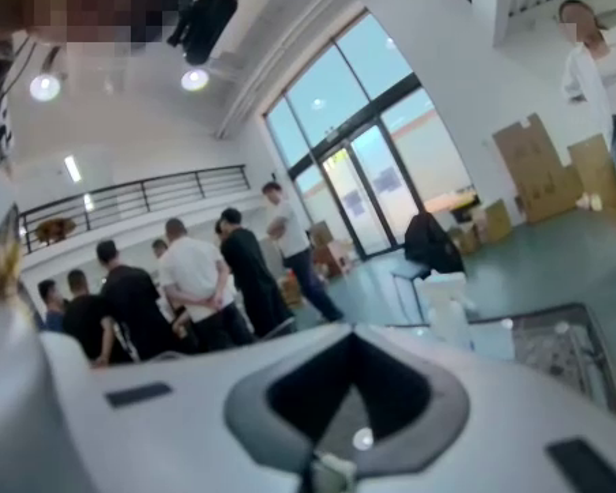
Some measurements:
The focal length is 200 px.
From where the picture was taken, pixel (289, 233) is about 7 ft away.
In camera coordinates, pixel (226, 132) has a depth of 16 ft.
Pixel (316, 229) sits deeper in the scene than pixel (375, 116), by 5 ft.
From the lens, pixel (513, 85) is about 4 ft away.
